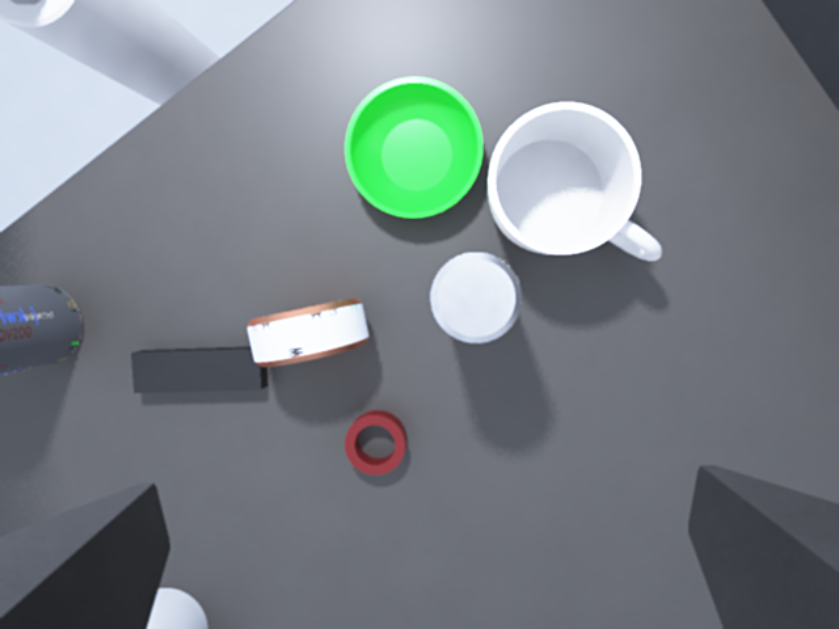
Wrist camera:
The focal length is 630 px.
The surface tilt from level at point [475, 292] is 0°.
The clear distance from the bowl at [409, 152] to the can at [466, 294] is 0.038 m.
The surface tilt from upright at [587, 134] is 2°.
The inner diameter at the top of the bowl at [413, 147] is 0.094 m.
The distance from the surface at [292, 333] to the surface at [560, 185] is 0.231 m.
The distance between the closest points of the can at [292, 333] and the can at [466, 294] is 0.056 m.
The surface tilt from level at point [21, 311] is 90°.
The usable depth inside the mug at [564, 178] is 0.081 m.
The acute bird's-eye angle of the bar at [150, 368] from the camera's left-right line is 2°.
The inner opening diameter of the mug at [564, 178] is 0.088 m.
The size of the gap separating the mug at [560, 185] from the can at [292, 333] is 0.115 m.
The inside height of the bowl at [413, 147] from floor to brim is 0.030 m.
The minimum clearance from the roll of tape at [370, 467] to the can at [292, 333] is 0.057 m.
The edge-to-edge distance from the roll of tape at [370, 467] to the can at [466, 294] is 0.092 m.
